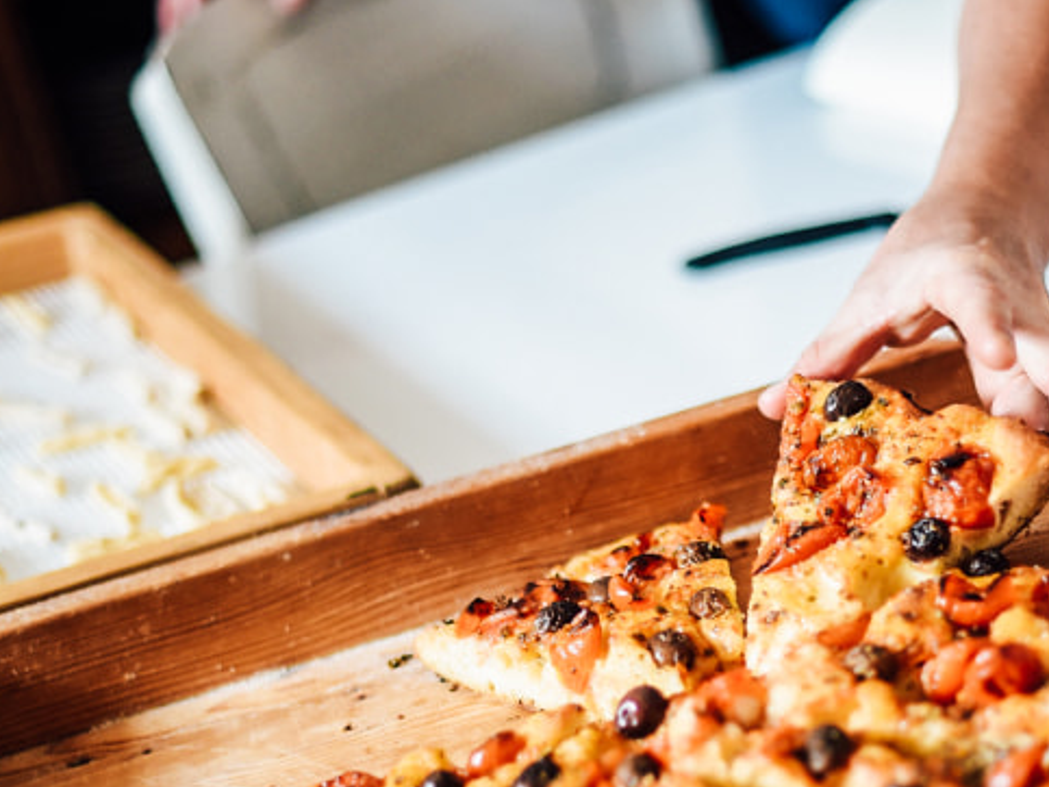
How wide is the black pen at <791, 240>, so I know how far to open the claw? Report lengths in metres. Reply in plain English.

0.01 meters or so.

how far apart the black pen at <791, 240> and the notebook at <924, 42>
Report lengths in metres. Reply in plain English.

Just about 0.24 meters.

From this vantage point, how far off is the notebook? Report lengths in metres. Reply in plain English.

1.71 meters, roughly.

Give the depth of the black pen at <791, 240> relative to the camera. Report lengths in metres. Reply in plain English.

I'd estimate 1.56 meters.

The black pen at <791, 240>: how long? Report lengths in metres. Reply in plain English.

close to 0.13 meters

